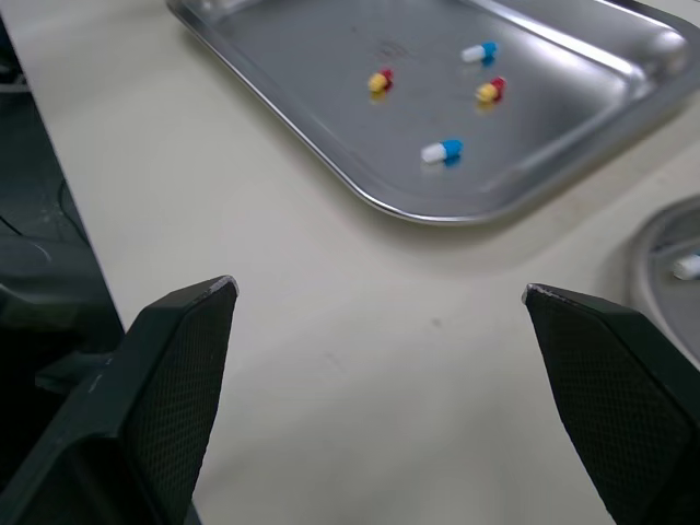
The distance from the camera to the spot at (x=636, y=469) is 65 mm.
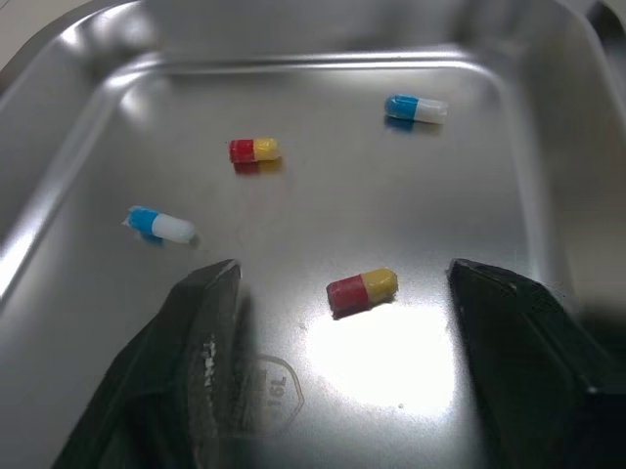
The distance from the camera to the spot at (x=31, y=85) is 146 mm.
